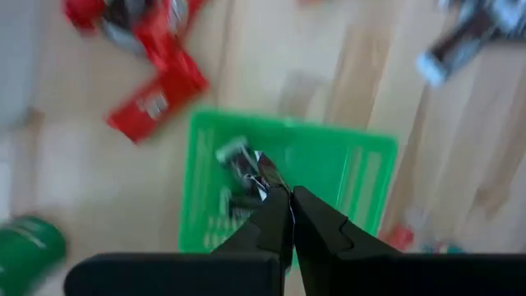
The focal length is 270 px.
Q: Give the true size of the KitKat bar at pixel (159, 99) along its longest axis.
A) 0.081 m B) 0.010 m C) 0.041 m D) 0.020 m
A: A
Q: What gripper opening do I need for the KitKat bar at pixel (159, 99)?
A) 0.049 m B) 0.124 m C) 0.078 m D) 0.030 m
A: D
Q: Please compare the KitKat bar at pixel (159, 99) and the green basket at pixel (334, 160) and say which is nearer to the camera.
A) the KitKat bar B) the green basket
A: A
